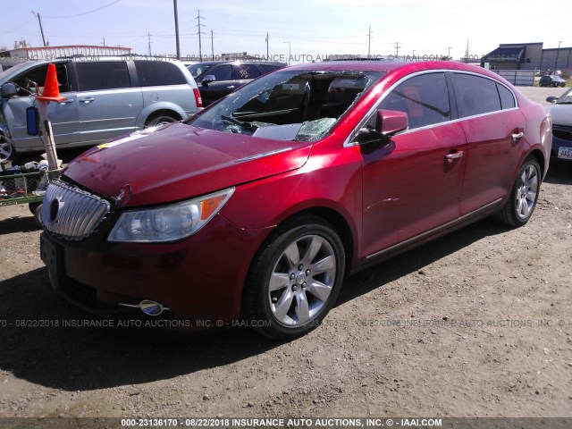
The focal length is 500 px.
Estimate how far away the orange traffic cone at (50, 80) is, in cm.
476.2
